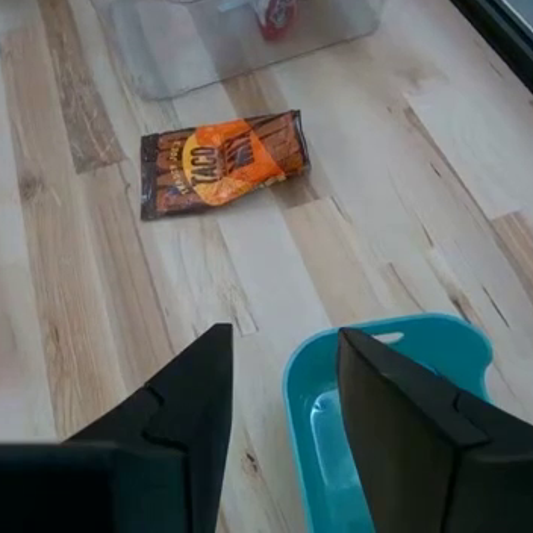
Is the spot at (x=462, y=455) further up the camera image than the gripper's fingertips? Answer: no
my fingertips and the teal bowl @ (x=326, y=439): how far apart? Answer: ~18.6 centimeters
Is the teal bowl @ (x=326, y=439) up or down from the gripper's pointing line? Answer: down
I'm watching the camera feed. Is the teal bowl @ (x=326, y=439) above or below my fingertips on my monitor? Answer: below
